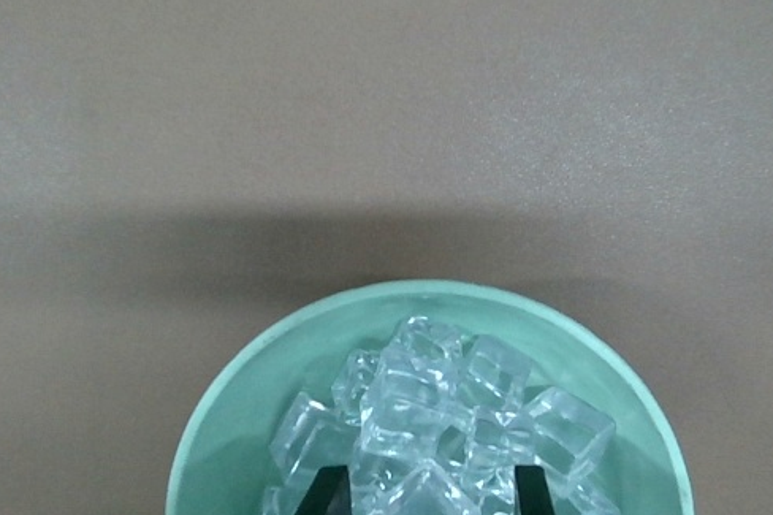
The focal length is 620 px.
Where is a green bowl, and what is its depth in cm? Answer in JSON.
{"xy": [222, 463], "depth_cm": 17.5}
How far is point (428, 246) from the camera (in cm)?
20.1
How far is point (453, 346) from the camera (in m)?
0.19
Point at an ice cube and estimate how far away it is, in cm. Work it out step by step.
Location: (574, 431)
Endpoints: (546, 390), (591, 469)
Size in pixels = sqrt((591 - 546)^2 + (469 - 390)^2) = 91 px
True size ≈ 2.7 cm
Distance = focal length * true size / size in pixels = 620 * 2.7 / 91 = 18.4 cm
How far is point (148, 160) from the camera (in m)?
0.20
